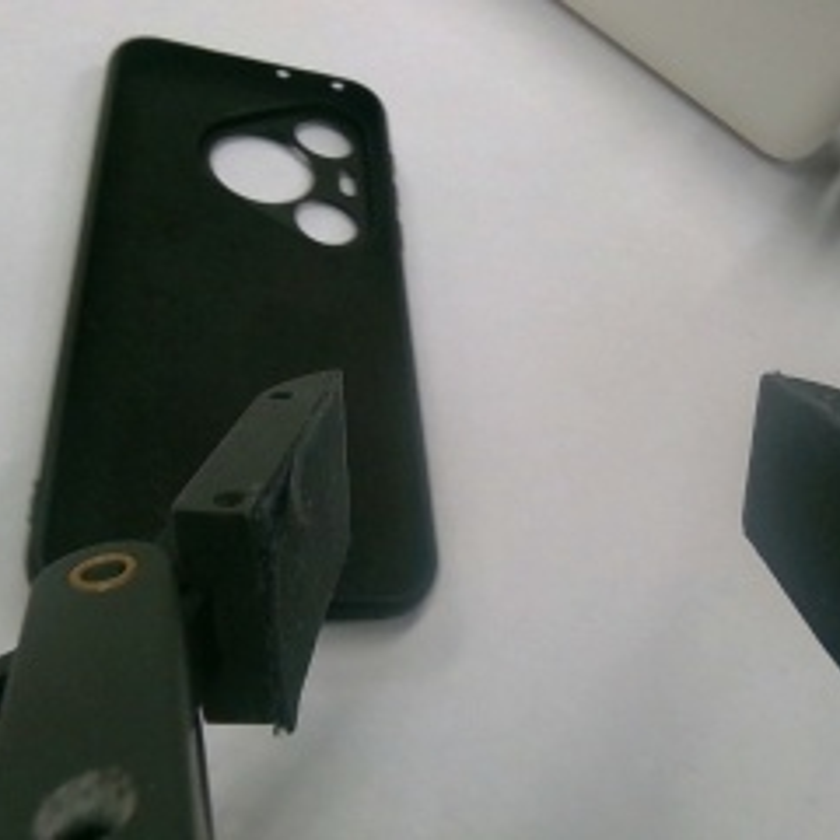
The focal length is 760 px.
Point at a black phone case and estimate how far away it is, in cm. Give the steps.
Position in the image: (222, 306)
Opposite edges: (73, 301), (412, 355)
Size in the image = √((412 − 73)² + (355 − 301)²) = 343 px
Physical size ≈ 8.1 cm
Distance from the camera = focal length × physical size ÷ size in the image = 760 × 8.1 ÷ 343 = 17.9 cm
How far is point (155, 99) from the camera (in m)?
0.214
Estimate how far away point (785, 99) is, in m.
0.307
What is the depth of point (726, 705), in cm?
18.0
